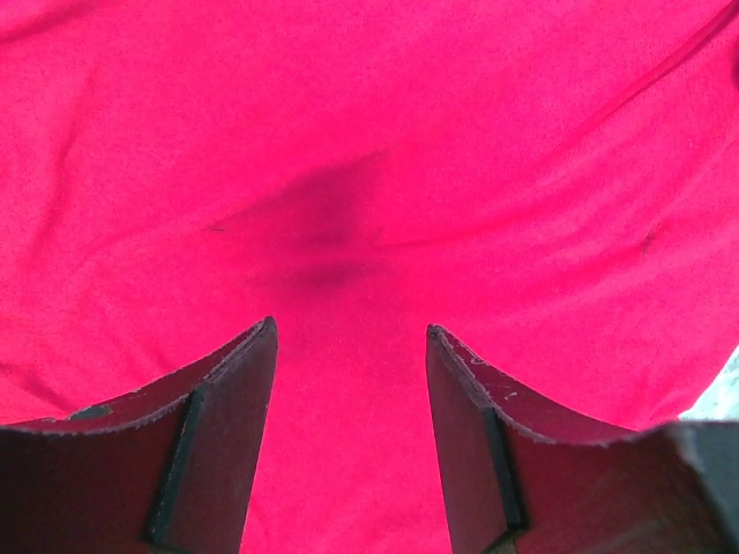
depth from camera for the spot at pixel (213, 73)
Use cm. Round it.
21 centimetres
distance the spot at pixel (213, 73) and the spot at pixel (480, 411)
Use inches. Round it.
8 inches
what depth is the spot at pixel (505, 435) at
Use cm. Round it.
7 centimetres
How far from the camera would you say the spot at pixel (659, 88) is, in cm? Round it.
27 centimetres
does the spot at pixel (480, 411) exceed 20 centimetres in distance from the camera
no
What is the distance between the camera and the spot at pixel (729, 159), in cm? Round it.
29 centimetres
